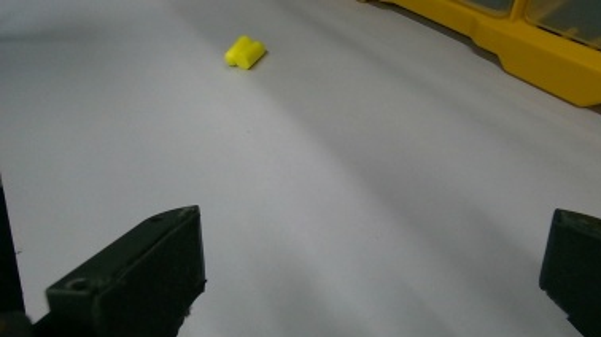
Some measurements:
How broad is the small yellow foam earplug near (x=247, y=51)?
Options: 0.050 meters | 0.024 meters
0.024 meters

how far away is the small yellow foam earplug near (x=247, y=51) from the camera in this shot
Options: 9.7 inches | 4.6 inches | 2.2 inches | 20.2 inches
9.7 inches

